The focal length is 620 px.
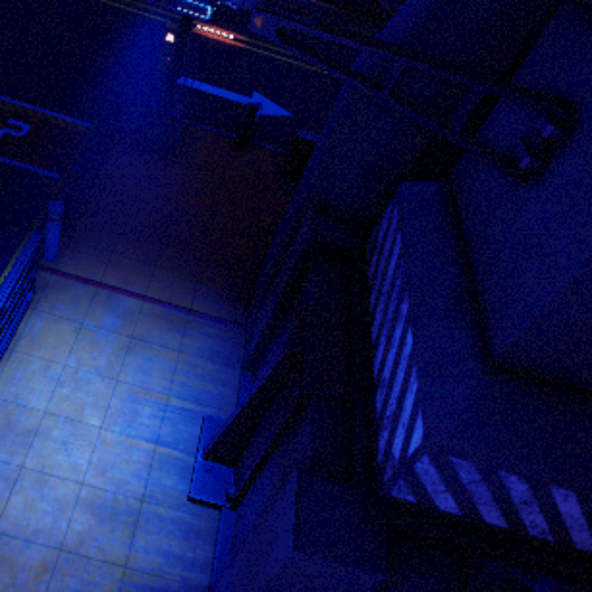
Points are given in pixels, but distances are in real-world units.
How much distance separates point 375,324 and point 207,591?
3426 millimetres

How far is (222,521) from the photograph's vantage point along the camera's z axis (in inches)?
296

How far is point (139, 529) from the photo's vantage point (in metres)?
7.19

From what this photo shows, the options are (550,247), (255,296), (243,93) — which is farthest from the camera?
(243,93)

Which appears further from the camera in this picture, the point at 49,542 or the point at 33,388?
the point at 33,388

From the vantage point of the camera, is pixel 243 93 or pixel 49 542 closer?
pixel 49 542

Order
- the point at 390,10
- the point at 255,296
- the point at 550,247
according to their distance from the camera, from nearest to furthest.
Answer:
the point at 550,247 < the point at 255,296 < the point at 390,10

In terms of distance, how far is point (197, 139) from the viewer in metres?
12.2

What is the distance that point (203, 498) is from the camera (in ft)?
24.8

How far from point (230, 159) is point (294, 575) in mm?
8684

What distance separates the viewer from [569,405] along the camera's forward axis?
15.4ft

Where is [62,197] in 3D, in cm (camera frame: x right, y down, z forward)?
(-393, -166, 986)

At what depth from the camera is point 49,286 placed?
8691 millimetres

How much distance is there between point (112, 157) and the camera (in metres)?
10.9

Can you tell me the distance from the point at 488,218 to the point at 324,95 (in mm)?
11544

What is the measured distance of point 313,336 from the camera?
246 inches

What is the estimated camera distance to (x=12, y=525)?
6.71 meters

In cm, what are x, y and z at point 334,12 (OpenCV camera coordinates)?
(129, -952, 1964)

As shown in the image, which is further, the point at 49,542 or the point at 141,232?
the point at 141,232

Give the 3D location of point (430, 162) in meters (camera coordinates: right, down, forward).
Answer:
(1.53, -1.57, 7.15)

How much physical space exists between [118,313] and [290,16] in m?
6.03

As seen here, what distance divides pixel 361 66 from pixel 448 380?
387 centimetres

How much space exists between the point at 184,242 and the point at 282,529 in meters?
6.03
